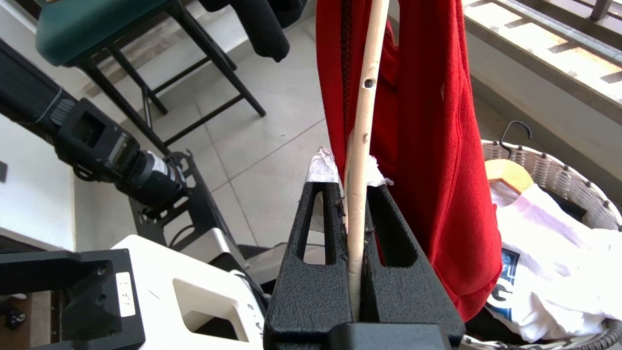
**Question:** Quick one: the spot at pixel (122, 268) nearer the lens than the spot at pixel (22, 29)?
**Answer:** yes

**Question:** Quick one: the spot at pixel (71, 214) nearer the lens than the white t-shirt at (546, 246)?
**Answer:** no

**Question:** Quick one: the spot at pixel (189, 277) nearer the lens than the spot at pixel (244, 148)?
**Answer:** yes

**Question:** Quick one: the spot at pixel (251, 144) nearer the lens than the spot at pixel (577, 42)?
**Answer:** no

